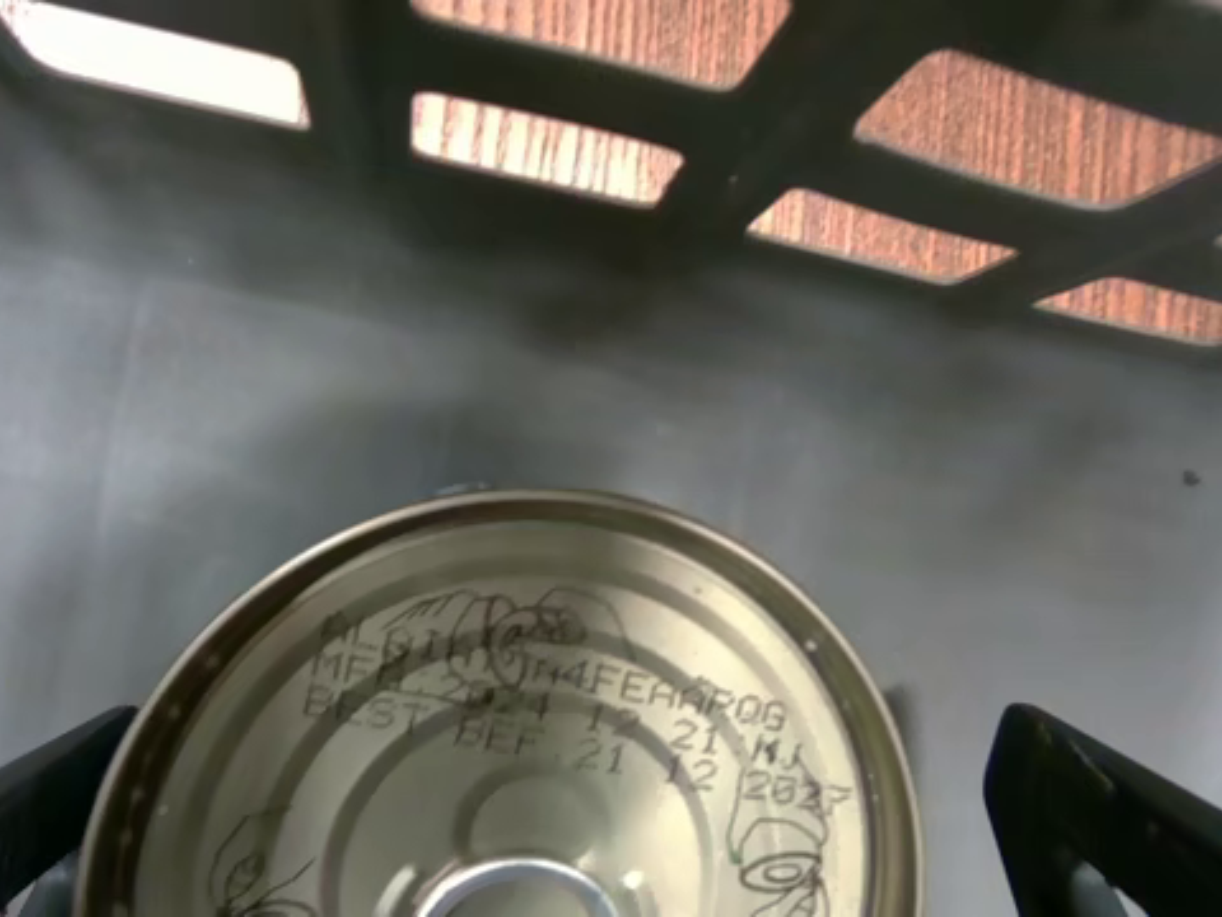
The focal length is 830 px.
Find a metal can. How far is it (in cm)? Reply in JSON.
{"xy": [528, 711], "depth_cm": 7.9}
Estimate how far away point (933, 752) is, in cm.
12.0
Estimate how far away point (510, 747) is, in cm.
7.9
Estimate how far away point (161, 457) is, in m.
0.102
